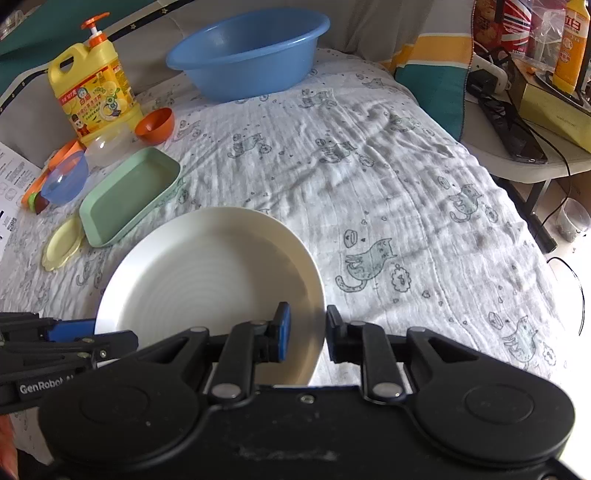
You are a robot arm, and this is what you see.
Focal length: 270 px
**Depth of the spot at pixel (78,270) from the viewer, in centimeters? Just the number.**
23.1

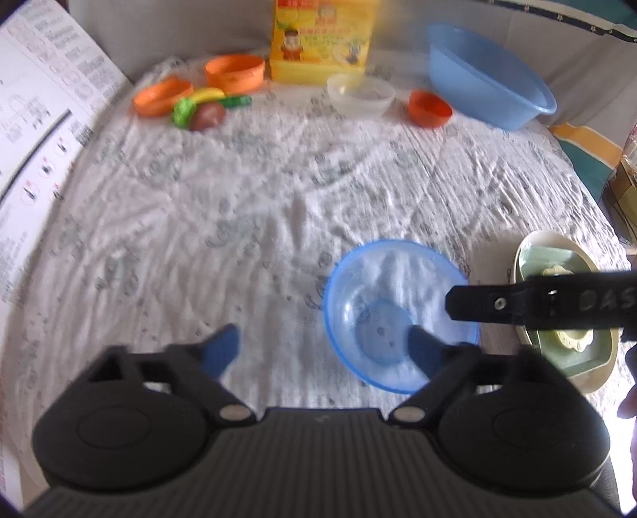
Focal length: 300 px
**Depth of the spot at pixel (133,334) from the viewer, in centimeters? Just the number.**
18.6

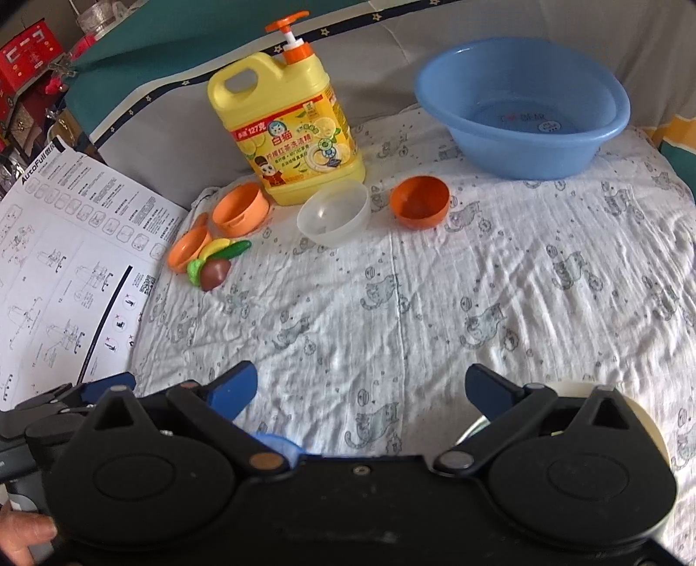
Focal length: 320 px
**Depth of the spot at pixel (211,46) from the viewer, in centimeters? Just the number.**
41.3

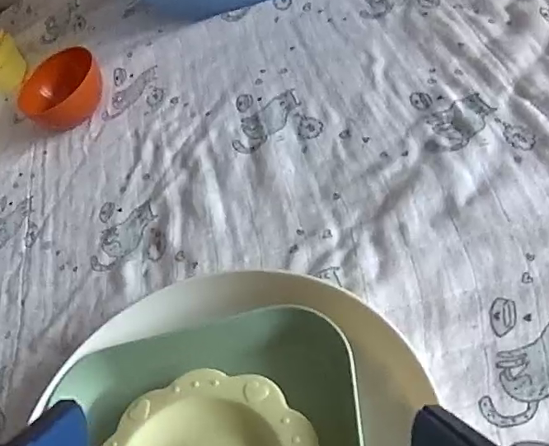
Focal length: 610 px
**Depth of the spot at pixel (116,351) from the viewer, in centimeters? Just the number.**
26.0

